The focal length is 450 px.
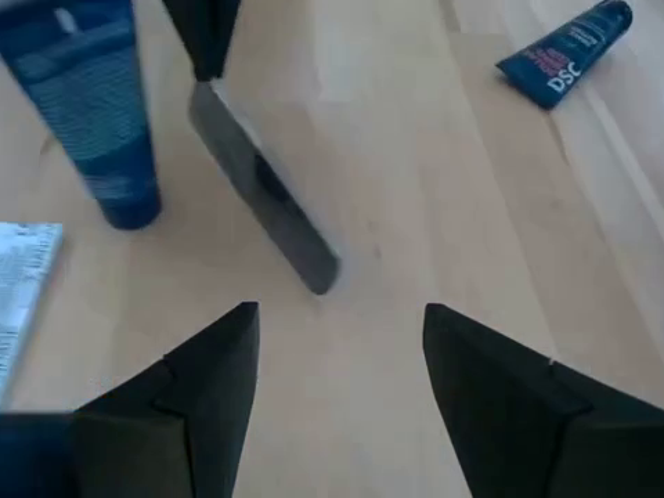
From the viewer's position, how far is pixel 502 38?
33.1 centimetres

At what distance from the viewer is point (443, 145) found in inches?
10.26

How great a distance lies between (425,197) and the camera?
23.8 cm

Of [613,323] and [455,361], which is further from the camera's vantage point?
[613,323]

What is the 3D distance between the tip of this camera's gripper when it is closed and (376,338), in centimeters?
8.6

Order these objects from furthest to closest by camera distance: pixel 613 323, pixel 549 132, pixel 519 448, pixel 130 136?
1. pixel 549 132
2. pixel 613 323
3. pixel 130 136
4. pixel 519 448

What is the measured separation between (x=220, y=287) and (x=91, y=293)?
0.054 metres

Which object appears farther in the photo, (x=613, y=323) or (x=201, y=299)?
(x=613, y=323)

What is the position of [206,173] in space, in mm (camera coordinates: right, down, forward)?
(-64, -38, 226)

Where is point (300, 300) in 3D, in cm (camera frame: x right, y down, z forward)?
(-1.4, 2.3, 19.6)

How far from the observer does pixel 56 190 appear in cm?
20.7

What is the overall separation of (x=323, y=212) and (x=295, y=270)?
0.036 meters

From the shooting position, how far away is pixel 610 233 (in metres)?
0.244

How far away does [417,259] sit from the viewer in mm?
217

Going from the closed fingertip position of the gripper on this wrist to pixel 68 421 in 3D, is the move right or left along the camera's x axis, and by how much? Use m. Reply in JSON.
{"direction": "left", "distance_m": 0.025}

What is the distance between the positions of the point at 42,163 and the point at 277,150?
0.388 feet

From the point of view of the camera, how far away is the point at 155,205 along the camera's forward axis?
7.97 inches

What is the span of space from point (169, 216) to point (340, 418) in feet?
0.391

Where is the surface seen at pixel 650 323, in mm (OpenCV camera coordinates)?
(148, 34, 217)

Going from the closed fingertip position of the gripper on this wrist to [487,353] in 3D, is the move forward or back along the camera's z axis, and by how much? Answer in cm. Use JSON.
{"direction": "back", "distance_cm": 2.9}

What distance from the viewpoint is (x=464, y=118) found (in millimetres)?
277

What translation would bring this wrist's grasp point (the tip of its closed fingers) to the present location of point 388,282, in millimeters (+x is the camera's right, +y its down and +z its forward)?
(22, -2, 98)

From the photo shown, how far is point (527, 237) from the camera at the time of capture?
0.767 feet

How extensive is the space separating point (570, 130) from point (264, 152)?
0.199m

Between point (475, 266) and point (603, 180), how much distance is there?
0.108 metres

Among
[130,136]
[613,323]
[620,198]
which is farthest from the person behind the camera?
[620,198]
